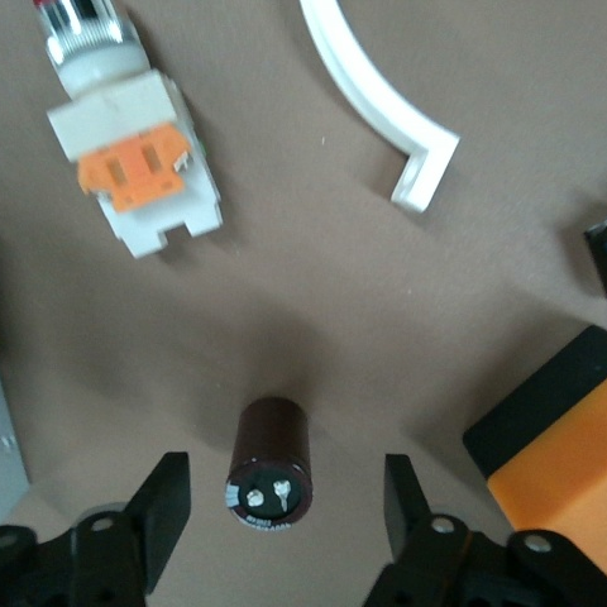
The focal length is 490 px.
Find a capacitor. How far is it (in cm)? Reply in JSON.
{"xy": [268, 490], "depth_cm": 16.3}
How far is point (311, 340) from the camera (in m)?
0.199
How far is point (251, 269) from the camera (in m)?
0.189
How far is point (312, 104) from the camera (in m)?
0.174
